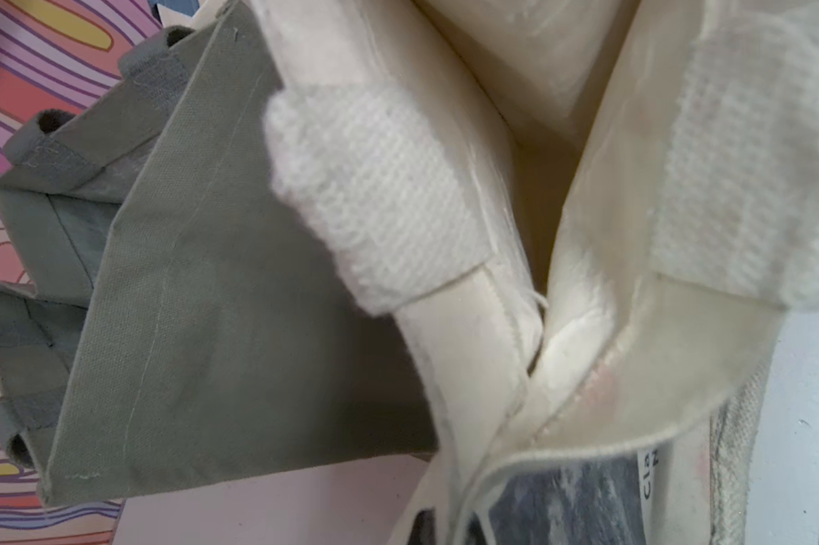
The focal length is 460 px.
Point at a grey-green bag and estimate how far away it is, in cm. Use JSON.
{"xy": [189, 357], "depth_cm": 21.1}
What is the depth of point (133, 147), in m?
0.268
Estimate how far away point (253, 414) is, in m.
0.238
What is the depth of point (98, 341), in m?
0.181
